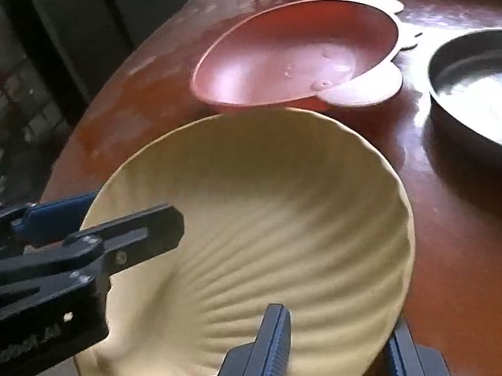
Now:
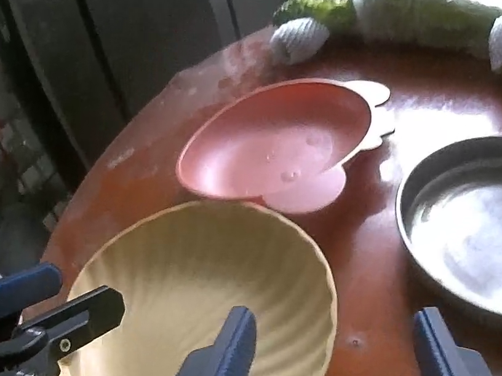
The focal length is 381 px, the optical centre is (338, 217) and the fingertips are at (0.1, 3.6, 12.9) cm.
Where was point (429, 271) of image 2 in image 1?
[457, 119]
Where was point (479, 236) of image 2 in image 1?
[501, 109]
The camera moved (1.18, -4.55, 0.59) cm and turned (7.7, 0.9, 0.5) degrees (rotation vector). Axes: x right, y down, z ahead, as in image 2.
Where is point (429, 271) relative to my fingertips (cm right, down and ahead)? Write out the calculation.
Match in image 1: (457, 119)
Lens distortion: small
With the camera's turn undone = (457, 119) rotated by (-7.7, -0.9, -0.5) degrees = (447, 171)
Disparity in y = 171 - 271 = -100 px
Pixels from centre = 171 - 217 = -46 px
Depth = (focal length * move down - pixels from centre * move ahead) / disparity = (381 * (-4.55) - (-46) * 0.59) / (-100) = (-1733.55 - (-27.14)) / (-100) = -1706.41 / (-100) = 17.1 cm
Right of the camera = (x - centre x) * depth / focal length = (429 - 338) * 17.1 / 381 = 4.1 cm
Down from the camera = (y - centre y) * depth / focal length = (271 - 217) * 17.1 / 381 = 2.4 cm
From the fingertips = (right, down, depth) - fingertips = (4.1, 2.4, 17.1) - (0.1, 3.6, 12.9) = (4.0, -1.2, 4.2) cm
Would closing now pinch that exact spot? no
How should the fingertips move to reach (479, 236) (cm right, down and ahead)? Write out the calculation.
Match in image 1: (501, 109)
Lens distortion: too large to triangulate
Depth: about 20.0 cm
Right of the camera: about 7.8 cm
Down from the camera: about 1.1 cm
From the fingertips = (right, down, depth) - fingertips = (7.8, 1.1, 20.0) - (0.1, 3.6, 12.9) = (7.7, -2.5, 7.1) cm
Would closing now pinch that exact spot? no
